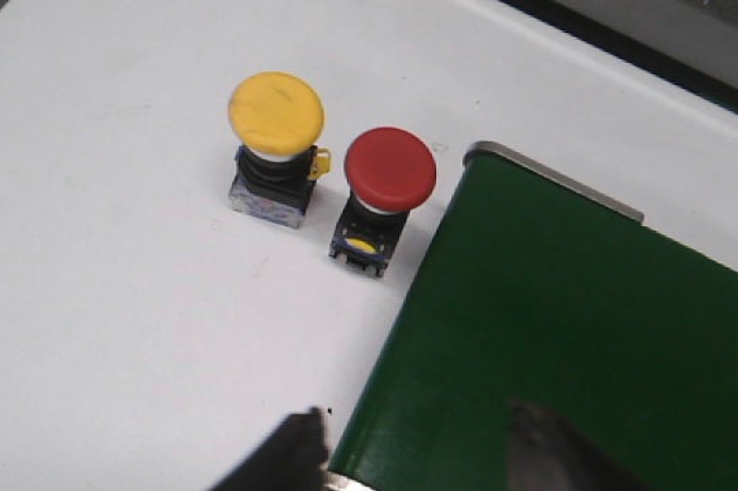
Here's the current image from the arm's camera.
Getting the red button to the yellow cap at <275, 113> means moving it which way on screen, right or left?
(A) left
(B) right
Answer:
(A) left
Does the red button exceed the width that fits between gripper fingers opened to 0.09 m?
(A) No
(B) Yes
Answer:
(A) No
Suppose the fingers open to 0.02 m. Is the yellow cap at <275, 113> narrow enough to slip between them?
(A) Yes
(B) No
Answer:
(B) No
